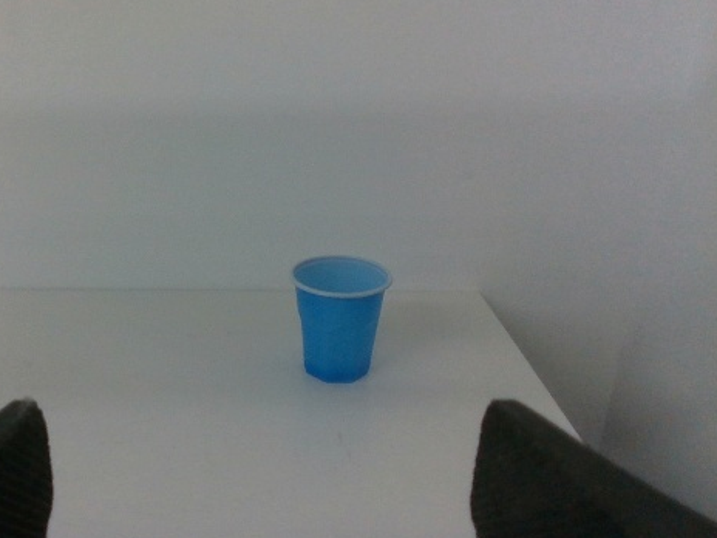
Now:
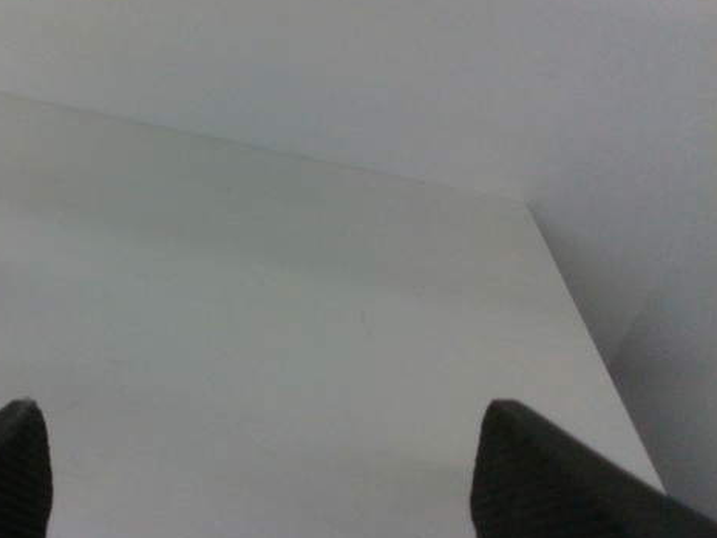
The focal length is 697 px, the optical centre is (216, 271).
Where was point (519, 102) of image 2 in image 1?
[438, 203]
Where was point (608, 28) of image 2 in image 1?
[497, 125]
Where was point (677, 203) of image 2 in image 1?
[610, 263]
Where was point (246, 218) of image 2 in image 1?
[208, 363]
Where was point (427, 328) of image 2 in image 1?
[394, 438]
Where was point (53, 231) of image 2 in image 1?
hidden
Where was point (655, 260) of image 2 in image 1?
[608, 319]
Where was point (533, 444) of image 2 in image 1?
on the gripper
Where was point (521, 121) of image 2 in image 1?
[444, 219]
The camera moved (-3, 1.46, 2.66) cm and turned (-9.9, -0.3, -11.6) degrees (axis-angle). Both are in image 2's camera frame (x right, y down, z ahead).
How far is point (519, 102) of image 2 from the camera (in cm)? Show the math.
Match in image 1: (438, 203)
Lens distortion: small
With the camera's turn undone = (438, 203) rotated by (9.9, 0.3, 11.6) degrees = (470, 127)
Parallax in x = 470 - 519 = -49 px
Pixels from centre = 470 - 216 = 254 px
Depth = (focal length * move right - pixels from centre * move ahead) / parallax = (697 * (-3) - 254 * 2.66) / (-49) = (-2091 - 675.64) / (-49) = -2766.64 / (-49) = 56.5 cm
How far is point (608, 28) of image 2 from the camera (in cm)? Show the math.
Match in image 1: (497, 125)
Lens distortion: small
With the camera's turn undone = (497, 125) rotated by (9.9, 0.3, 11.6) degrees = (552, 58)
Parallax in x = 552 - 608 = -56 px
Pixels from centre = 552 - 216 = 336 px
Depth = (focal length * move right - pixels from centre * move ahead) / parallax = (697 * (-3) - 336 * 2.66) / (-56) = (-2091 - 893.76) / (-56) = -2984.76 / (-56) = 53.3 cm
